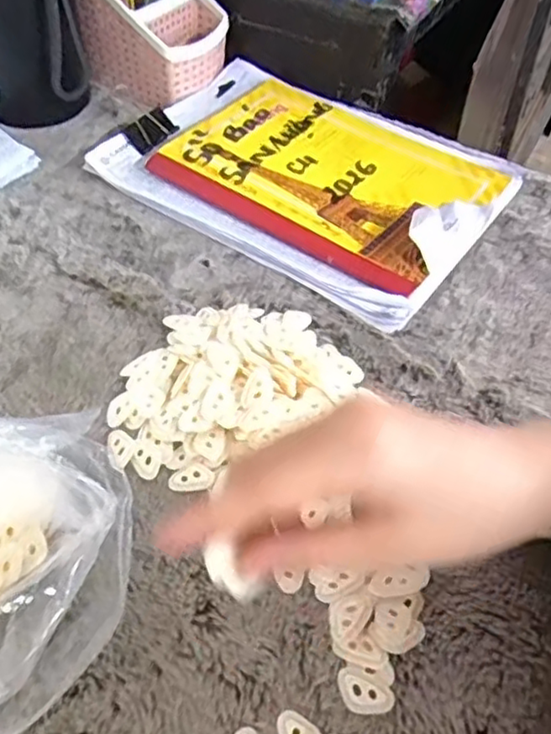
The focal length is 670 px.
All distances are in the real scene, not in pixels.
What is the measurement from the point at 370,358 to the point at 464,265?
0.12 meters

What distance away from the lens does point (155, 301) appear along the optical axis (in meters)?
0.46

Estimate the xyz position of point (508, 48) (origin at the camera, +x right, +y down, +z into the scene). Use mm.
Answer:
(366, -502, 1044)

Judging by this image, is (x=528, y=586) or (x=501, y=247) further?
(x=501, y=247)

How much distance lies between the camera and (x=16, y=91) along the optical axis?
0.57 meters

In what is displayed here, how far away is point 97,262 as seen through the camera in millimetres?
480

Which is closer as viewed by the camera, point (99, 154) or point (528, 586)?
point (528, 586)

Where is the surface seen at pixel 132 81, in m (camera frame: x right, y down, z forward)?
(-0.132, -0.264, 0.621)

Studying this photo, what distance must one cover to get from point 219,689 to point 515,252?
0.37 m

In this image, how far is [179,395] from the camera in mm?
401

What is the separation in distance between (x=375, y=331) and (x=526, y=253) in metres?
0.15

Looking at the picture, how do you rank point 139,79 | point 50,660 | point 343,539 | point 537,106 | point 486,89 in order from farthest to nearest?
point 537,106 → point 486,89 → point 139,79 → point 50,660 → point 343,539

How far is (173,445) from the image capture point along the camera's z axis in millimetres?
387

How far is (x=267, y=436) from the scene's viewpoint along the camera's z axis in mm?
377

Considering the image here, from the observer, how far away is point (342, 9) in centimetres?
57.5

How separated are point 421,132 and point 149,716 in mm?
495

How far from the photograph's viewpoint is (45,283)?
18.40 inches

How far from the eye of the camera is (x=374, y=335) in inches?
17.54

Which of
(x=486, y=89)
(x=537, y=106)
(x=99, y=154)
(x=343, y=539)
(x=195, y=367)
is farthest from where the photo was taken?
(x=537, y=106)

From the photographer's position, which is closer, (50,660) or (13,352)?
(50,660)

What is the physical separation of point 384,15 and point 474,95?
0.69 metres

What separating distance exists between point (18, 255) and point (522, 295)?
0.36m

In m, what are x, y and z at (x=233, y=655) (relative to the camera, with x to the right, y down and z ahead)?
(-0.019, 0.135, 0.317)
